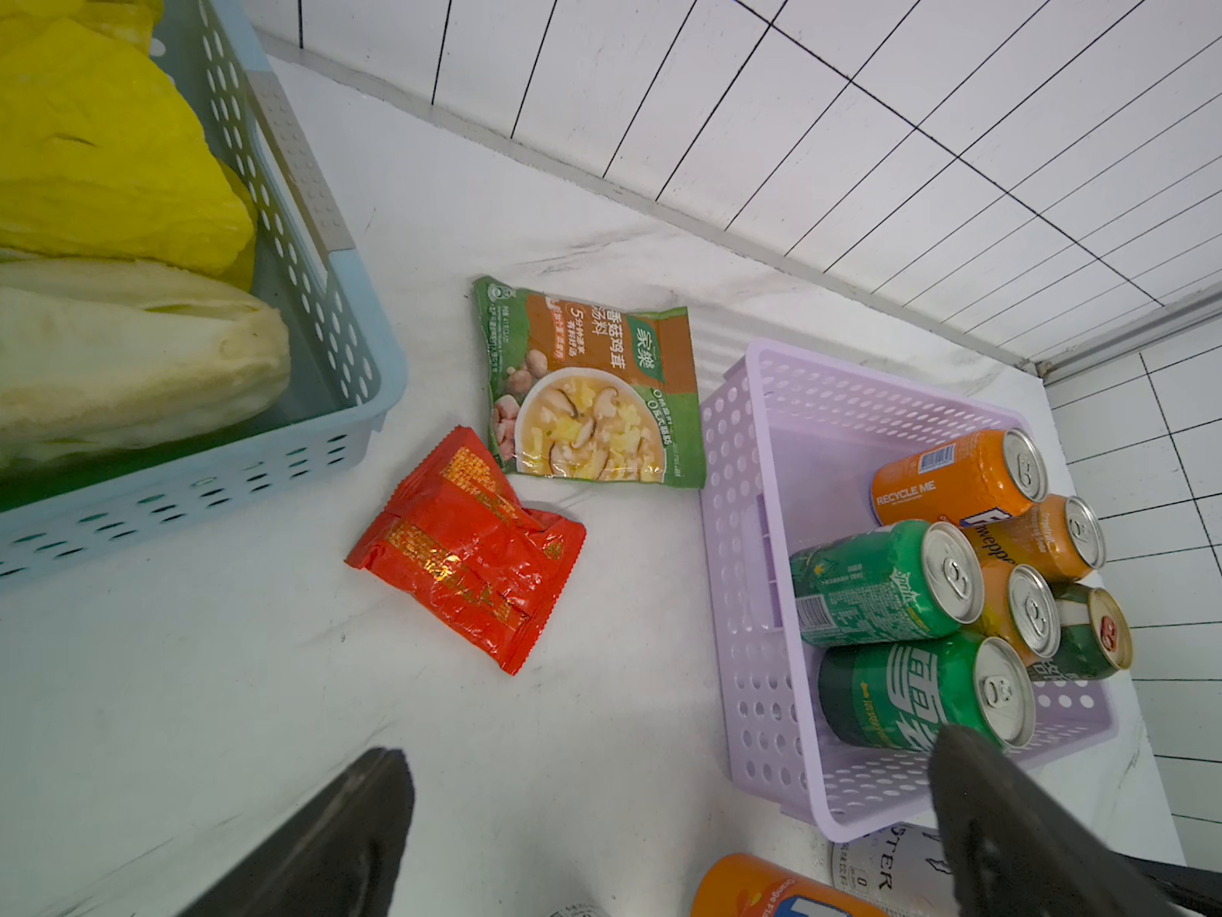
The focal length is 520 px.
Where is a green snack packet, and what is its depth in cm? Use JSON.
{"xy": [591, 371], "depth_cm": 33.6}
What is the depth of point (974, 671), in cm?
27.9
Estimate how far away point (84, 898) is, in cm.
18.2
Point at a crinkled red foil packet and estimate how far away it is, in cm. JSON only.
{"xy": [482, 555], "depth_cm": 26.2}
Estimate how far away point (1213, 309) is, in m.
0.60
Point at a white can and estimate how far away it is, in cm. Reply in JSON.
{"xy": [891, 869], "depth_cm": 29.9}
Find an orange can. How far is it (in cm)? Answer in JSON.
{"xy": [974, 480], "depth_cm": 37.6}
